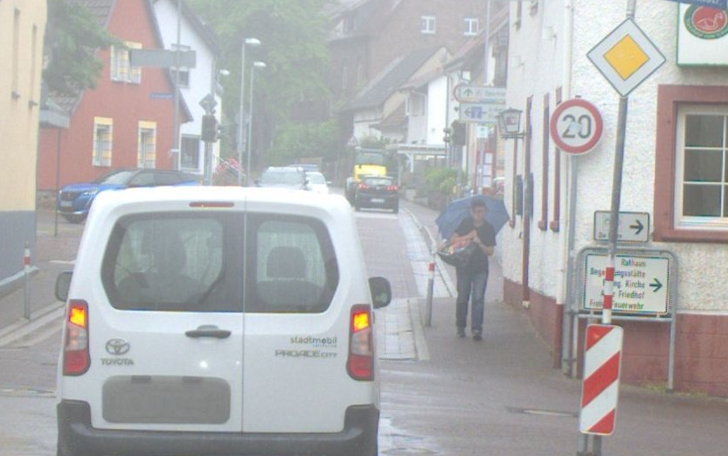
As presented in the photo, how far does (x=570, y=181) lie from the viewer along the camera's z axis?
3670cm

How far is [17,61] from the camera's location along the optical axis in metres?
39.6

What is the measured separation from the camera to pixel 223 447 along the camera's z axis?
1567 centimetres

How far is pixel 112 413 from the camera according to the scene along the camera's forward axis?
15745 mm

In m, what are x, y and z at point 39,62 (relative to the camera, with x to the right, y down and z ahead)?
(-4.61, -2.33, 42.50)

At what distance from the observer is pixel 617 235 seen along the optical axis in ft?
103

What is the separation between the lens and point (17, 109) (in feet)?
130

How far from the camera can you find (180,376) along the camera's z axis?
1572cm

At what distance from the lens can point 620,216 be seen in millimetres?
31418

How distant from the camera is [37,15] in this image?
4116 centimetres

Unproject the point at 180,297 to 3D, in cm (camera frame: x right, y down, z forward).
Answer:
(-97, 36, 1579)
